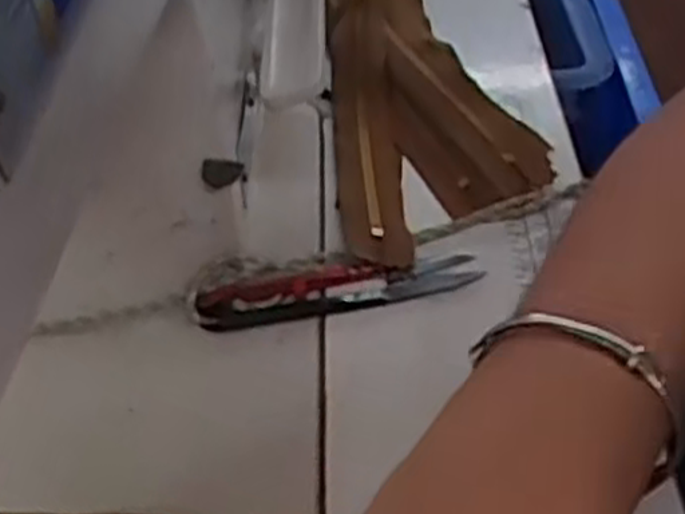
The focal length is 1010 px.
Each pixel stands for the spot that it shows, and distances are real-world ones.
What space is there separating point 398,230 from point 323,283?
0.135 ft

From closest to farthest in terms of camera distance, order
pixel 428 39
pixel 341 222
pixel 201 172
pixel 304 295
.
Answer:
pixel 201 172 < pixel 304 295 < pixel 341 222 < pixel 428 39

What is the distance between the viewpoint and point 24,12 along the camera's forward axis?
0.169m

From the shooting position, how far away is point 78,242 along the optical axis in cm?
35.5

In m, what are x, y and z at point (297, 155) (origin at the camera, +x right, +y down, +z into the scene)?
(-0.020, -0.045, 0.449)

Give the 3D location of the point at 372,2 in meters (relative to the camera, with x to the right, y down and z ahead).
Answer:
(0.015, -0.127, 0.500)

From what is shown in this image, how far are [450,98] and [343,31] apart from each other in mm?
74

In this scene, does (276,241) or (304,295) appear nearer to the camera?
(304,295)

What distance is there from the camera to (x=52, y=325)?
370mm

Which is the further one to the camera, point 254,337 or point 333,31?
point 333,31

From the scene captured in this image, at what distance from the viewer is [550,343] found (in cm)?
27.2

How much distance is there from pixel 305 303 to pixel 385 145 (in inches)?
4.08

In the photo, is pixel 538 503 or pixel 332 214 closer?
pixel 538 503

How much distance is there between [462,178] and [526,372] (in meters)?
0.170

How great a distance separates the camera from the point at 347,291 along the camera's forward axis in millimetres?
385

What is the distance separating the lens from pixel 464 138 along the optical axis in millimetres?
431

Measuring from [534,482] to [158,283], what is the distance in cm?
17.4

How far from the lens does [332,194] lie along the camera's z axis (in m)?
0.427

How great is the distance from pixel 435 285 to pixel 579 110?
0.290 metres

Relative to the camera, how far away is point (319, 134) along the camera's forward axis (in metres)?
0.459

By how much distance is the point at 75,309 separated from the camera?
1.206 feet

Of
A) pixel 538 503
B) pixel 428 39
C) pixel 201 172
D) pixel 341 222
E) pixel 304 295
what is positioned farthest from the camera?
pixel 428 39

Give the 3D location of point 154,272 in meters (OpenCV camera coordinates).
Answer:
(-0.067, 0.005, 0.361)
